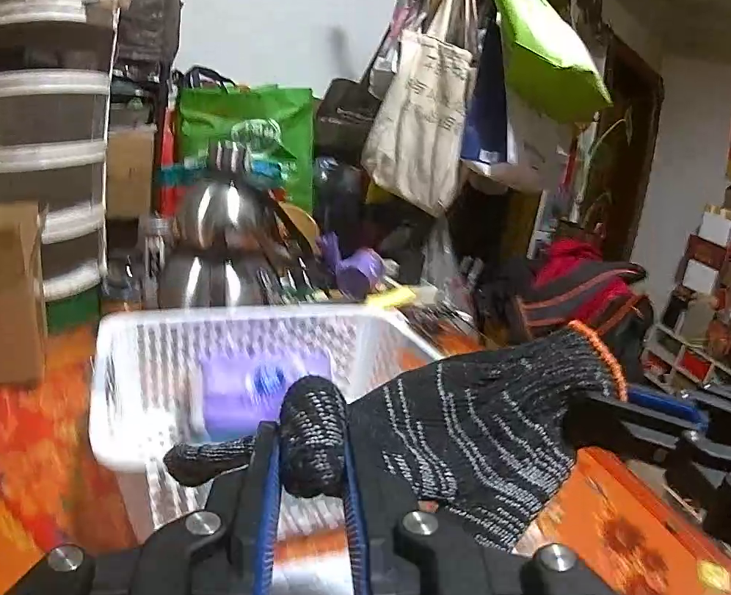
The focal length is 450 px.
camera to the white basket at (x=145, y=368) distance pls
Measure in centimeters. 41.3cm.
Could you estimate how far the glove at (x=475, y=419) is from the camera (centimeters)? 16.3cm.
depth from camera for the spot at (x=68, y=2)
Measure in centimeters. 39.3cm.
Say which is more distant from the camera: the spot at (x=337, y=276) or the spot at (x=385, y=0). The spot at (x=385, y=0).
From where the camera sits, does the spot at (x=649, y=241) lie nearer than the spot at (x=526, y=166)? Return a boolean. False
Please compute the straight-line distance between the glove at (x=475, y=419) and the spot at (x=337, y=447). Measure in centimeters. 7.2cm.
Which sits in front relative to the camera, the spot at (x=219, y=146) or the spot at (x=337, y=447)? The spot at (x=337, y=447).
